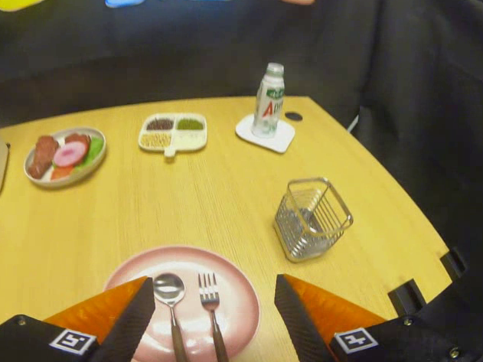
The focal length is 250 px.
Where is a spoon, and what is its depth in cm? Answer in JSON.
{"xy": [181, 354], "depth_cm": 20.6}
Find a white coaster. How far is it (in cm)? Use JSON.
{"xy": [259, 135], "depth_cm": 58.7}
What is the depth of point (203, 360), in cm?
21.2
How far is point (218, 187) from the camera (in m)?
0.44
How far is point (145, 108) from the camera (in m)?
0.69
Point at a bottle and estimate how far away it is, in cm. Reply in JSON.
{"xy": [269, 102], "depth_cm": 54.1}
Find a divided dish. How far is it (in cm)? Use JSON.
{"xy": [173, 132], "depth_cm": 55.0}
